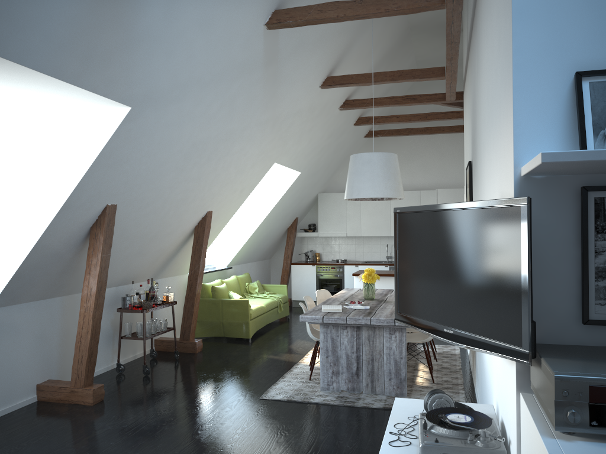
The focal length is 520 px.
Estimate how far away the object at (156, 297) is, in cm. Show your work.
Edges: (154, 280), (159, 304)
True size ≈ 28.3 cm
Size in pixels = √((159 - 154)² + (304 - 280)²) = 25 px
Distance = focal length · true size / size in pixels = 520 · 28.3 / 25 = 588.6 cm
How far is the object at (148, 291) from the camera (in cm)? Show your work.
Edges: (148, 278), (147, 300)
True size ≈ 27.2 cm
Size in pixels = √((148 - 147)² + (300 - 278)²) = 22 px
Distance = focal length · true size / size in pixels = 520 · 27.2 / 22 = 642.9 cm
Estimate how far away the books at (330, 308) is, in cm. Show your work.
Edges: (321, 308), (342, 308)
True size ≈ 20.7 cm
Size in pixels = 342 - 321 = 21 px
Distance = focal length · true size / size in pixels = 520 · 20.7 / 21 = 512.6 cm
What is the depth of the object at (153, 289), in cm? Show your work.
Edges: (154, 280), (151, 300)
True size ≈ 23.9 cm
Size in pixels = √((154 - 151)² + (300 - 280)²) = 20 px
Distance = focal length · true size / size in pixels = 520 · 23.9 / 20 = 621.4 cm
